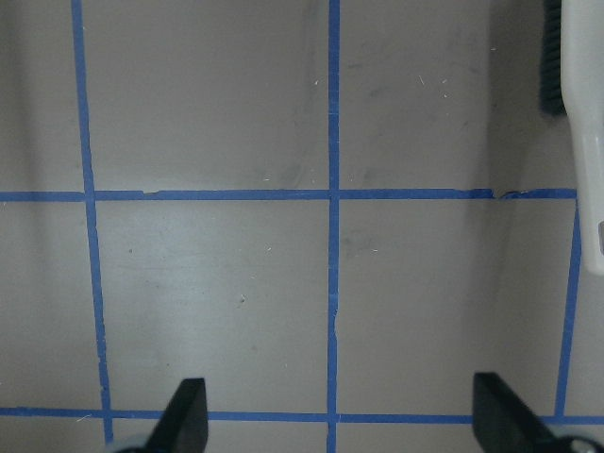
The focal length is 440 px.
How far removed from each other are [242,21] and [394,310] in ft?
1.034

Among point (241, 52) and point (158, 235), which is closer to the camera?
point (241, 52)

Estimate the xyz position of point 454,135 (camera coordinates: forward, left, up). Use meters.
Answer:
(0.414, -0.143, 0.088)

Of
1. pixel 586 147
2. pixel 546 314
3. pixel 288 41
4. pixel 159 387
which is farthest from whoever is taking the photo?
pixel 159 387

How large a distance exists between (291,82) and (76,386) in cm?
39.2

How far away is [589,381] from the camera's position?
0.450 metres

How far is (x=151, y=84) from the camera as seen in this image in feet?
1.367

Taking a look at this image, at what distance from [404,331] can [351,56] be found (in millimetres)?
275

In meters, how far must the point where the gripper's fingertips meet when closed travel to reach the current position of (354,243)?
0.281

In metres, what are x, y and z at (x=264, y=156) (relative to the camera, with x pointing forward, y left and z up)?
(0.424, 0.037, 0.070)

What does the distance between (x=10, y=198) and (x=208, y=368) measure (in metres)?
0.265

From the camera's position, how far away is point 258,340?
1.497 ft

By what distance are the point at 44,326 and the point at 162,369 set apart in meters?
0.133

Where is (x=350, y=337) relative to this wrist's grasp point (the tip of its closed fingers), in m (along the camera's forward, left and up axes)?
(0.291, -0.037, -0.055)

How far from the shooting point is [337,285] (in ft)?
1.453

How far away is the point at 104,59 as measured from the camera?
1.360 feet

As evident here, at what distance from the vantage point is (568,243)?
427 mm

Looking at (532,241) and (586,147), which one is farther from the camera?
(532,241)

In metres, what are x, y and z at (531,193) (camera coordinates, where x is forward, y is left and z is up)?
(0.421, -0.220, 0.033)

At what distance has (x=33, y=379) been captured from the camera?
47.4 cm

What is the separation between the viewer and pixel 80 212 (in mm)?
440

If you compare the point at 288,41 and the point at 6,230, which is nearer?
the point at 288,41

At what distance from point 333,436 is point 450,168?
30.7 cm

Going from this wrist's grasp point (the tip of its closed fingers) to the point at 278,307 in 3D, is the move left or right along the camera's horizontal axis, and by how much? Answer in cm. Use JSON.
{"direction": "left", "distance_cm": 3.7}

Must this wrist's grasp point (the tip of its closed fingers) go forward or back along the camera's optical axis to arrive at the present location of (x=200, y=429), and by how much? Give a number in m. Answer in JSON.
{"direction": "back", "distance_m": 0.023}

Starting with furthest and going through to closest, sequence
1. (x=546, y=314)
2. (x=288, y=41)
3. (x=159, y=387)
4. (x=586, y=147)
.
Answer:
1. (x=159, y=387)
2. (x=546, y=314)
3. (x=288, y=41)
4. (x=586, y=147)

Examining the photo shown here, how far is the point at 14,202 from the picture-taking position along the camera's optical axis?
0.441 metres
